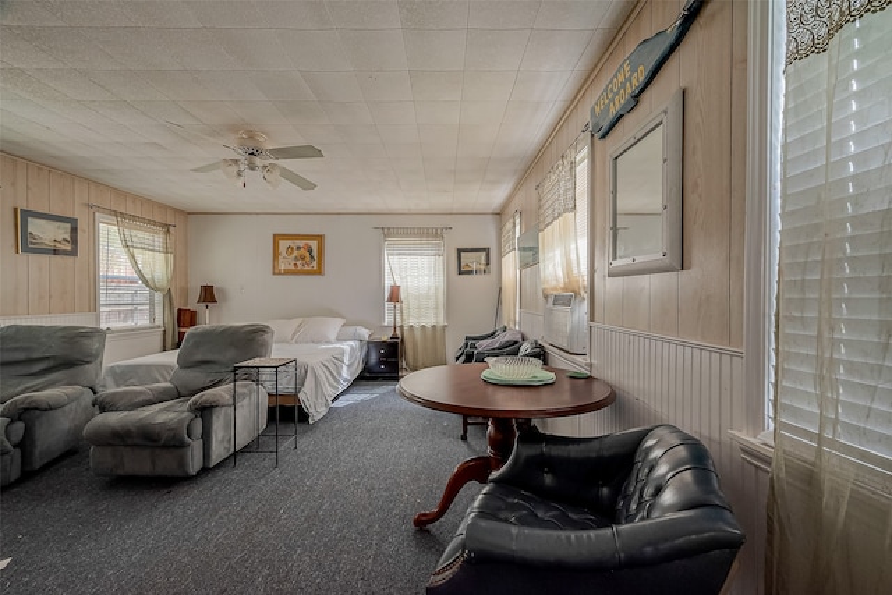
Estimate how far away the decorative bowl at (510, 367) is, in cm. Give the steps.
Edges: (488, 366), (543, 366)
Physical size ≈ 28.6 cm
Size in pixels = 543 − 488 = 55 px
Focal length ≈ 360 px
Distance = focal length × physical size / size in pixels = 360 × 28.6 / 55 = 187.2 cm
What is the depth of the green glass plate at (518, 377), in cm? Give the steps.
Edges: (480, 377), (555, 378)
Physical size ≈ 37.9 cm
Size in pixels = √((555 − 480)² + (378 − 377)²) = 75 px
Distance = focal length × physical size / size in pixels = 360 × 37.9 / 75 = 181.9 cm
